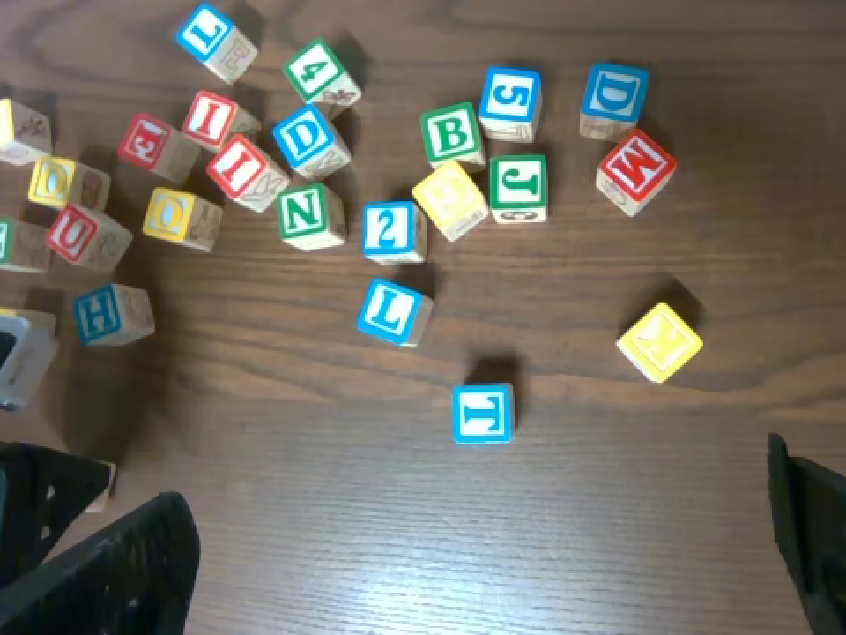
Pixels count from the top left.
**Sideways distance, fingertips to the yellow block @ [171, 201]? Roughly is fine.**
It comes to 18 centimeters left.

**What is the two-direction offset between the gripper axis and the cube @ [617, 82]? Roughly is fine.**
It's 8 centimeters right and 6 centimeters up.

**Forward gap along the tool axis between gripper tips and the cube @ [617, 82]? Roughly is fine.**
Close to 26 centimeters.

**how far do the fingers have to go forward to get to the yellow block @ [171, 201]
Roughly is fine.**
27 centimeters more.

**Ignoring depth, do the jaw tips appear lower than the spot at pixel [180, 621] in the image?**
No.

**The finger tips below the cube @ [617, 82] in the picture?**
Yes.

